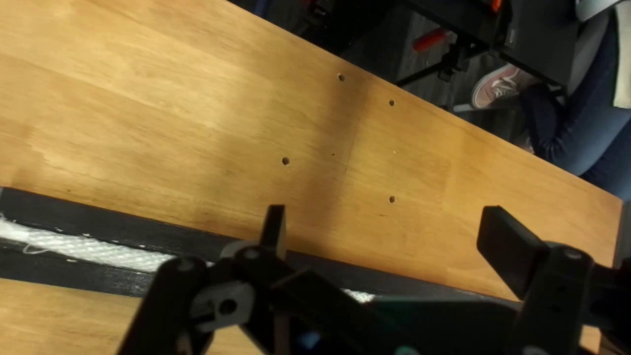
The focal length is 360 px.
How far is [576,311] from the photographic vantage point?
3.29 inches

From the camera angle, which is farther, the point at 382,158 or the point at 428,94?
the point at 428,94

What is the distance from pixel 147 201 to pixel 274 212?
0.274 metres

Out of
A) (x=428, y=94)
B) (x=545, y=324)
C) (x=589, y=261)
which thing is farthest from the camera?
(x=428, y=94)

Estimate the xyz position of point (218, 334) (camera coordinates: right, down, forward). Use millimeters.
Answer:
(-108, 171, 398)

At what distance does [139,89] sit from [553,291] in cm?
38.9

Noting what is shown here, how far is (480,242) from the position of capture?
0.162 m

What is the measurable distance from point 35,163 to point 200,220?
157 mm

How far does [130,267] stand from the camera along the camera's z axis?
1.043 ft

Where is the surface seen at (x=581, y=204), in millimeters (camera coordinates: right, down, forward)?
(481, 46, 658)

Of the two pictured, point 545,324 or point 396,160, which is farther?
point 396,160

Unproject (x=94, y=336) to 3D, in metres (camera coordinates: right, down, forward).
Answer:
(-0.215, 0.152, 0.351)

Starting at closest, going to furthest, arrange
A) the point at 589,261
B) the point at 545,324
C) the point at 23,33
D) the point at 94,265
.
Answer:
1. the point at 545,324
2. the point at 589,261
3. the point at 94,265
4. the point at 23,33

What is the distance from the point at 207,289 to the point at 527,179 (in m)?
0.628

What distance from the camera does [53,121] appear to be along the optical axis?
1.120 ft

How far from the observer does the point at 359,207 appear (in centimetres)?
47.0

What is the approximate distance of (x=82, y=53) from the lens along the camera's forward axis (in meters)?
0.352

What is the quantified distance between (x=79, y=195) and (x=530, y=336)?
387mm

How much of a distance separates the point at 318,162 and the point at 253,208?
9.9cm

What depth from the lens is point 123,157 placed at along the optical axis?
0.364m

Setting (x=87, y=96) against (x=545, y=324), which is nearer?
(x=545, y=324)

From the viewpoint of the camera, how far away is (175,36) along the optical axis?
1.266ft

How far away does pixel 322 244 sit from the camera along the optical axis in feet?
1.471
